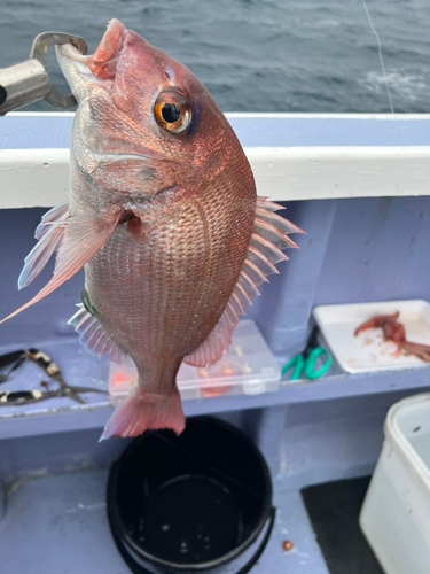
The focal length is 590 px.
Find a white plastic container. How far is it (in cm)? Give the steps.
Position in the image: (219, 377)
Edges: (109, 388), (274, 361)
Apparent span = sqrt((274 - 109)^2 + (388 - 361)^2) = 167 px
Physical span: about 23.6 cm
Distance from the camera = focal length * physical span / apparent span = 590 * 23.6 / 167 = 83.4 cm
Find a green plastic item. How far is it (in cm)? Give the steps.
Position in the image: (307, 365)
Edges: (281, 373), (330, 357)
Apparent span = sqrt((330 - 281)^2 + (373 - 357)^2) = 52 px
Physical span: about 8.0 cm
Distance from the camera = focal length * physical span / apparent span = 590 * 8.0 / 52 = 90.8 cm
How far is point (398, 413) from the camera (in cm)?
92.0
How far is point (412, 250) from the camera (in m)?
0.923
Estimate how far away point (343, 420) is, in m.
1.109
